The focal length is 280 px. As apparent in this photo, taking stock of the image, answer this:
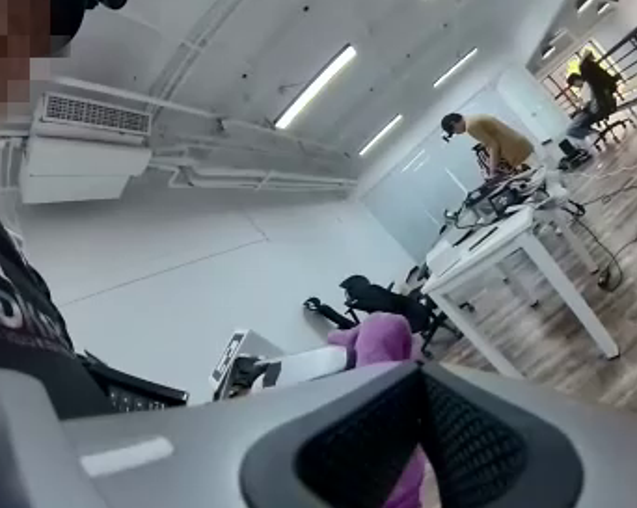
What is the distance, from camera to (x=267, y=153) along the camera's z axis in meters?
4.478

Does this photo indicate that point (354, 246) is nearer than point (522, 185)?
No

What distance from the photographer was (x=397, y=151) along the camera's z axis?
532.6 cm

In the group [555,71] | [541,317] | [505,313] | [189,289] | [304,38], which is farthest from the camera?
[555,71]

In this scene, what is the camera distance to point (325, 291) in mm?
3822

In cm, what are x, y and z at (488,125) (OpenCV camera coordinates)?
(136.3, -109.2, 188.8)

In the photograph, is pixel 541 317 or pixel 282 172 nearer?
pixel 541 317

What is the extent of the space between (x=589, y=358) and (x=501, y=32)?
634.6 centimetres

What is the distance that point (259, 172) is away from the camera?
3596 mm

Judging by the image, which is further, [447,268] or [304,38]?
[304,38]

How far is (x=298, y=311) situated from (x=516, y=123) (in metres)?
5.202

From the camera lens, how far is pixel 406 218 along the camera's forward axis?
5355 mm

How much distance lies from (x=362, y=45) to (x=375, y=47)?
331 mm

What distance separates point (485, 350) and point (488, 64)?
585.8cm

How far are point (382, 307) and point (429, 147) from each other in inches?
158.77

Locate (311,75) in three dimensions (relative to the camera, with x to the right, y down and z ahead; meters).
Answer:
(-0.241, -2.565, 3.756)

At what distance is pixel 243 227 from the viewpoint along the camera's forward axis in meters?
3.603

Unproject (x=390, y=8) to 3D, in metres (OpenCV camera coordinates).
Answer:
(0.735, -3.477, 3.073)

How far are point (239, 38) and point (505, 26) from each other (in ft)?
17.049

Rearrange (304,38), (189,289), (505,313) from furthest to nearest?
(304,38), (189,289), (505,313)

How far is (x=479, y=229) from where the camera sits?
1149 mm

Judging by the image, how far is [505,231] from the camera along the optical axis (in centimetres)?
86.6

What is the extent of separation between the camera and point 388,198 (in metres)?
5.518
